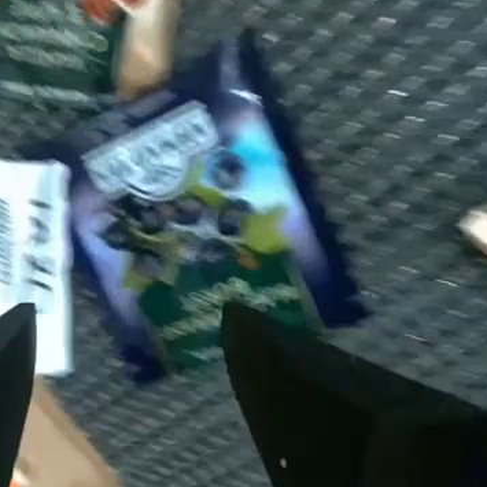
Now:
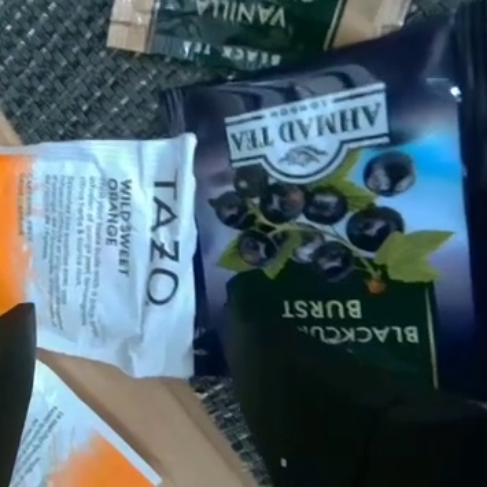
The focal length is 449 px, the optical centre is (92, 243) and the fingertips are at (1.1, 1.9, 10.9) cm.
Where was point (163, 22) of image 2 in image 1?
out of view
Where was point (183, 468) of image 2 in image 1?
[49, 471]
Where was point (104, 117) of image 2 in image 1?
out of view
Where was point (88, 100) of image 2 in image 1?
out of view
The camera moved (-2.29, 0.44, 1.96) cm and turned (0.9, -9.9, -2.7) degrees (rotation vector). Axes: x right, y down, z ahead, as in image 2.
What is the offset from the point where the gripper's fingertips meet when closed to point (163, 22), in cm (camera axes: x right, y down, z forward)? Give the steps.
Same point in image 1: out of view, so can't triangulate
Depth ~ 11.0 cm
Right of the camera = (x - centre x) * depth / focal length = (163 - 92) * 11.0 / 449 = 1.7 cm
Down from the camera = (y - centre y) * depth / focal length = (22 - 243) * 11.0 / 449 = -5.4 cm
Offset = (right, down, depth) - fingertips = (1.7, -5.4, 11.0) - (1.1, 1.9, 10.9) = (0.6, -7.3, 0.1) cm
Between the fingers? no
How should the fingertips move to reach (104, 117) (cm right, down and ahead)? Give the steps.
Same point in image 1: out of view, so can't triangulate
Depth ~ 12.3 cm
Right of the camera = (x - centre x) * depth / focal length = (104 - 92) * 12.3 / 449 = 0.3 cm
Down from the camera = (y - centre y) * depth / focal length = (117 - 243) * 12.3 / 449 = -3.5 cm
Offset = (right, down, depth) - fingertips = (0.3, -3.5, 12.3) - (1.1, 1.9, 10.9) = (-0.8, -5.4, 1.4) cm
Between the fingers? no
